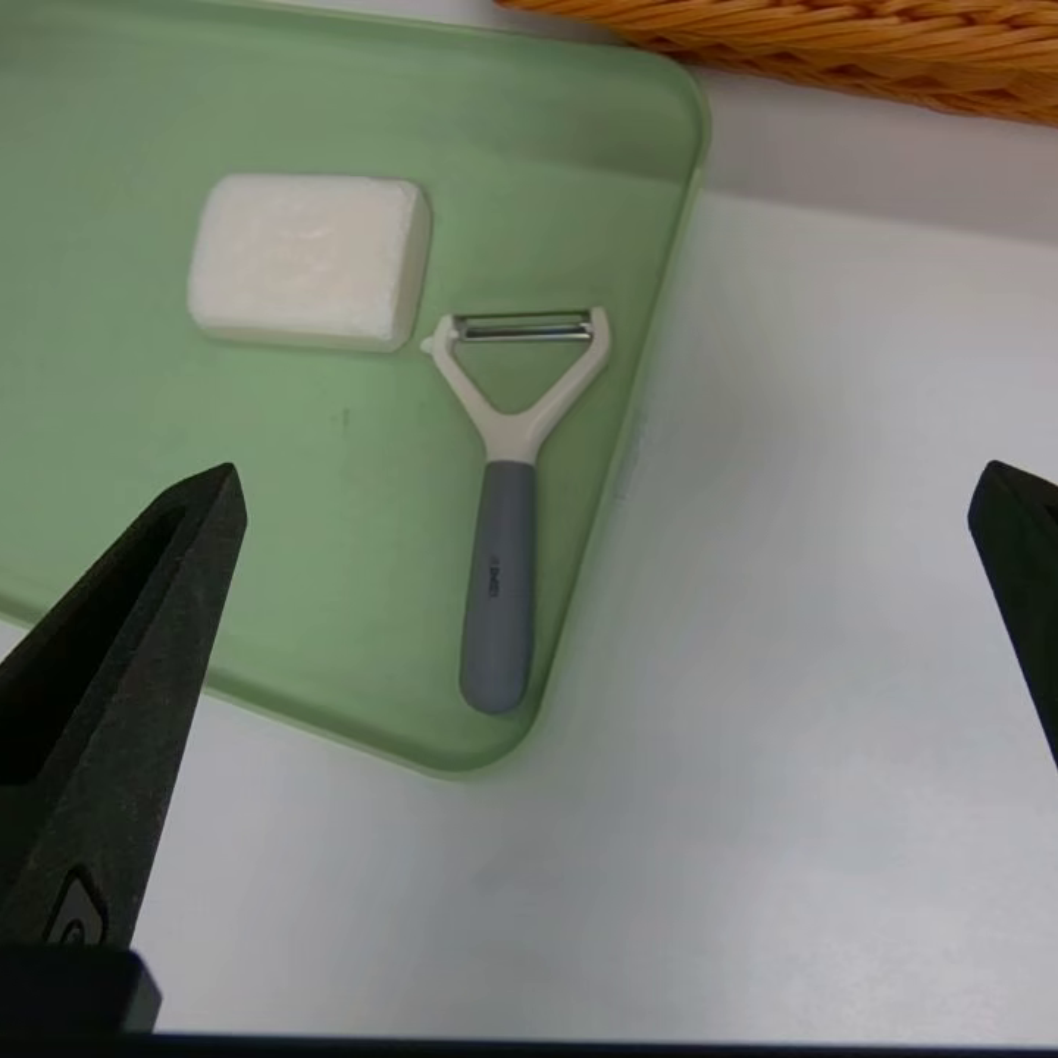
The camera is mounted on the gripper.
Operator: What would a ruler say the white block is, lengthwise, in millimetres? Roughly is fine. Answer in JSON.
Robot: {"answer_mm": 88}
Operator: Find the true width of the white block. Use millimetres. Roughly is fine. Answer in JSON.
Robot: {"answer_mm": 62}
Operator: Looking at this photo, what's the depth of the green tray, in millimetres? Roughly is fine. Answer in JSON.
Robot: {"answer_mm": 405}
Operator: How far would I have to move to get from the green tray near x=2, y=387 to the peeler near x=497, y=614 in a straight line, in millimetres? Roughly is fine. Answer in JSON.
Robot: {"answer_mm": 247}
